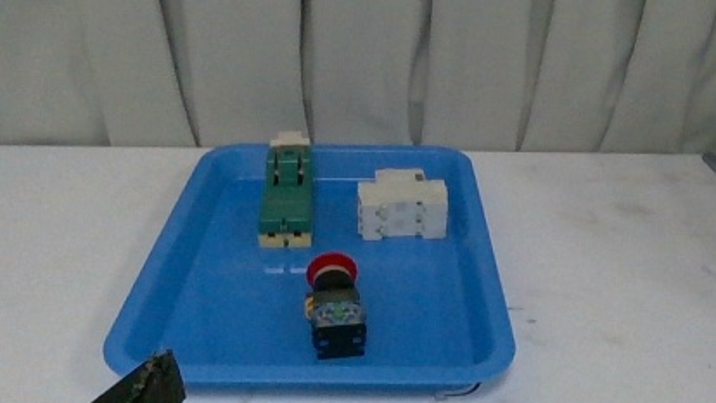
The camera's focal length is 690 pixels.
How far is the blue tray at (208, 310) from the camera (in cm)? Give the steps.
Real size ≈ 26.1 cm
Edge pixels: (148, 262), (497, 272)
Apparent size = √((497 − 148)² + (272 − 262)²) = 349 px
Distance from the camera = focal length × real size / apparent size = 690 × 26.1 / 349 = 51.6 cm
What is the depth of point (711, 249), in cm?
59.6
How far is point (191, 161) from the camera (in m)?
0.732
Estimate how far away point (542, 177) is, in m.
0.709
